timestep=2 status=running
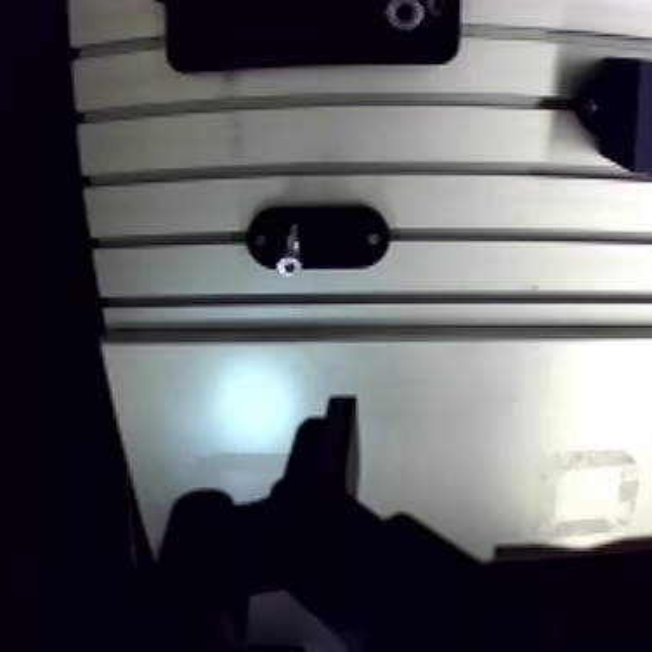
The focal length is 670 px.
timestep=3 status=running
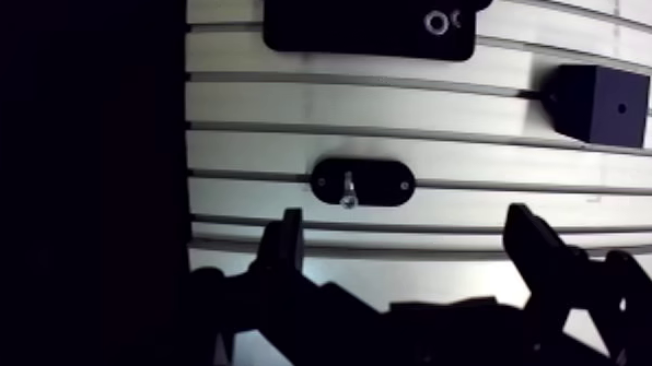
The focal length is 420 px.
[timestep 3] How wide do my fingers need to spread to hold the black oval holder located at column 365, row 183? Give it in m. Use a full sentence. To fit around the black oval holder located at column 365, row 183, the fingers should spread 0.046 m.
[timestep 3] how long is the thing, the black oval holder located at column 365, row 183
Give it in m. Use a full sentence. The physical length of the black oval holder located at column 365, row 183 comes to roughly 0.106 m.
